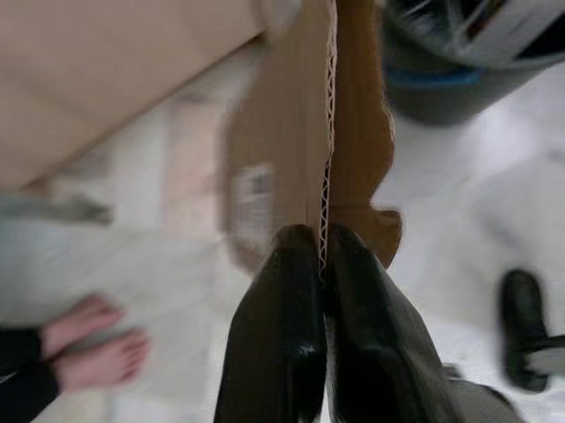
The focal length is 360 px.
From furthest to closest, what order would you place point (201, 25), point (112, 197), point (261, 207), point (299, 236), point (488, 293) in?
point (112, 197), point (488, 293), point (201, 25), point (261, 207), point (299, 236)

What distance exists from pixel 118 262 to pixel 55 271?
168mm

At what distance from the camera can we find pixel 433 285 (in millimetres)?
635

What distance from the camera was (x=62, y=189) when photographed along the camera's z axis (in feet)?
2.71

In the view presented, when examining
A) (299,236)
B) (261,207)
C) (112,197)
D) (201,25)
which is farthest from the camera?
(112,197)

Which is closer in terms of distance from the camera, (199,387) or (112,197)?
(199,387)

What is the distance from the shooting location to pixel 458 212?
653 mm

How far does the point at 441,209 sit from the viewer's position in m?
0.66

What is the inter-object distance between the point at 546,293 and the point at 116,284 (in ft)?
2.74

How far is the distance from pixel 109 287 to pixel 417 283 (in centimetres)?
64.0

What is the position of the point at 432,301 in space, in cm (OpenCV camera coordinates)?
(26.0, 16.7, 63.1)

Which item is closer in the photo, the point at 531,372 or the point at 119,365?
the point at 531,372

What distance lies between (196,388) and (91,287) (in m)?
0.34

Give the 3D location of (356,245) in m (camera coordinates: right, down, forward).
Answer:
(0.015, 0.008, 0.076)

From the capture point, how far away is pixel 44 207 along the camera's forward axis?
0.83 metres

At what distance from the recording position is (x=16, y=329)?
72.2 cm

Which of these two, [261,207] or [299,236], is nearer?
[299,236]

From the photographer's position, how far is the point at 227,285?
69.7 cm

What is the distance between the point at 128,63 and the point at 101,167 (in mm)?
392

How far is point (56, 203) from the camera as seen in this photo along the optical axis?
82.3 centimetres

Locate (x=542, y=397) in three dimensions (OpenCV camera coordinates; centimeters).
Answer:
(41.9, 31.1, 58.0)

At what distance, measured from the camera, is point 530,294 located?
598mm

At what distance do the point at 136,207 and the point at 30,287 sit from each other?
1.062 ft
